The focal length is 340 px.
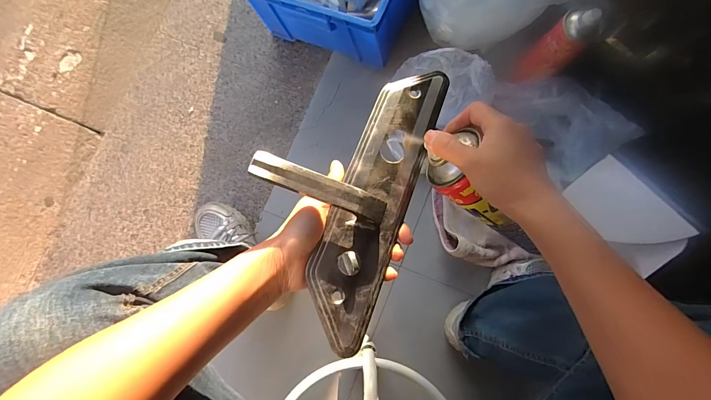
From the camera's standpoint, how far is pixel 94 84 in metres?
0.75

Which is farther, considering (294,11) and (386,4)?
(294,11)

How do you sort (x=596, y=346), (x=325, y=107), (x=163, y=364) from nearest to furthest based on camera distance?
(x=163, y=364)
(x=596, y=346)
(x=325, y=107)

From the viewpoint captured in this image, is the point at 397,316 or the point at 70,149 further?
the point at 70,149

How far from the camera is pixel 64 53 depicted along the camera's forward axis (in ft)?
2.49

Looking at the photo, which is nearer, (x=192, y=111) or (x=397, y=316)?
(x=397, y=316)

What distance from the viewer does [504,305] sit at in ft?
1.67

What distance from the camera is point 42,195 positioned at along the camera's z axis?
0.73m

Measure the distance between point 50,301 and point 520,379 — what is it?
0.61 metres

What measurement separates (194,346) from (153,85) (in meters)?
0.71

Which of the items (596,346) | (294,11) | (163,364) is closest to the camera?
(163,364)

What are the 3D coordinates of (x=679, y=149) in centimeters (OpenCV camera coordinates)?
(60.7, -9.5, 62.8)

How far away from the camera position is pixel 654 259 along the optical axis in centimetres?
36.4

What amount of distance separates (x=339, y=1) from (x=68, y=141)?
0.66 m

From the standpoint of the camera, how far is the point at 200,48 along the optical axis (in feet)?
2.48

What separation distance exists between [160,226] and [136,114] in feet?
0.83

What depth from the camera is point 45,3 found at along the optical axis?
770 mm

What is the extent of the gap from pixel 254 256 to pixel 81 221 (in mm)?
674

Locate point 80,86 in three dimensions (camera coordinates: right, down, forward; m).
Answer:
(-0.613, -0.253, 0.747)

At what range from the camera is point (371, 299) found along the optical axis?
11.14 inches

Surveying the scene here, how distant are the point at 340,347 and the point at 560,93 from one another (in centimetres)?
61.8

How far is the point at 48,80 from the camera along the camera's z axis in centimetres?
75.0

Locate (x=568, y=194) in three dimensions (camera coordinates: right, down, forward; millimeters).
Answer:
(277, -7, 436)
